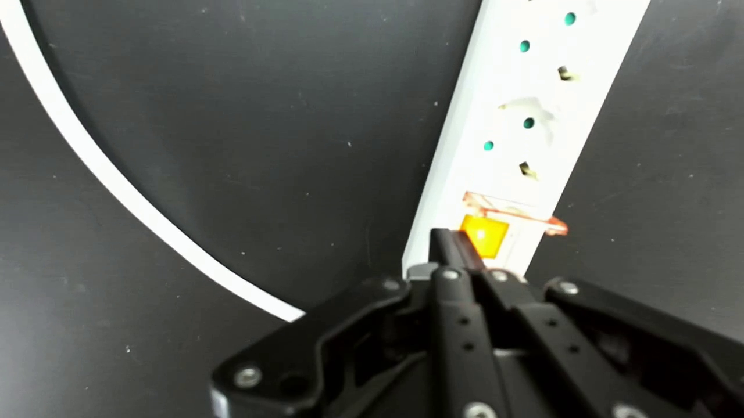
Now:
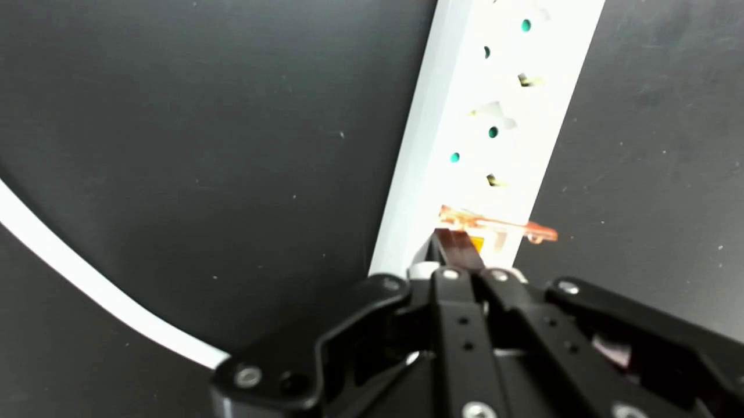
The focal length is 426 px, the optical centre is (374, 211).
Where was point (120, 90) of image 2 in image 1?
[178, 98]
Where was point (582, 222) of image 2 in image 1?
[590, 236]
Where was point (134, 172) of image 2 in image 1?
[188, 162]
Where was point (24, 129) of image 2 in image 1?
[112, 125]
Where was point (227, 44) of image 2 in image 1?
[259, 64]
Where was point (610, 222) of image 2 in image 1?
[622, 239]
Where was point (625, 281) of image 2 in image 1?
[637, 297]
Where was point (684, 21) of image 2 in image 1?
[725, 41]
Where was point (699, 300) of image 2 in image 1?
[725, 326]
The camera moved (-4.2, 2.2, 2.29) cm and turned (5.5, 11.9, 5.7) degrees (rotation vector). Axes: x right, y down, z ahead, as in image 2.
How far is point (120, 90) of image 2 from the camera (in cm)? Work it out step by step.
In image 1: (178, 98)
Lens distortion: small
Without the rotation = (178, 98) rotated by (-5.5, -11.9, -5.7) degrees = (53, 156)
Disparity in x = 53 − 120 = -67 px
Pixels from centre = 53 − 374 = -321 px
Depth = (focal length × move right − pixels from centre × move ahead) / disparity = (426 × (-4.2) − (-321) × 2.29) / (-67) = (-1789.2 − (-735.09)) / (-67) = -1054.11 / (-67) = 15.7 cm
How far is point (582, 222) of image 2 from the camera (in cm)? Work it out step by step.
In image 1: (590, 236)
Lens distortion: small
Without the rotation = (590, 236) rotated by (-5.5, -11.9, -5.7) degrees = (493, 258)
Disparity in x = 493 − 582 = -89 px
Pixels from centre = 493 − 374 = 119 px
Depth = (focal length × move right − pixels from centre × move ahead) / disparity = (426 × (-4.2) − 119 × 2.29) / (-89) = (-1789.2 − 272.51) / (-89) = -2061.71 / (-89) = 23.2 cm
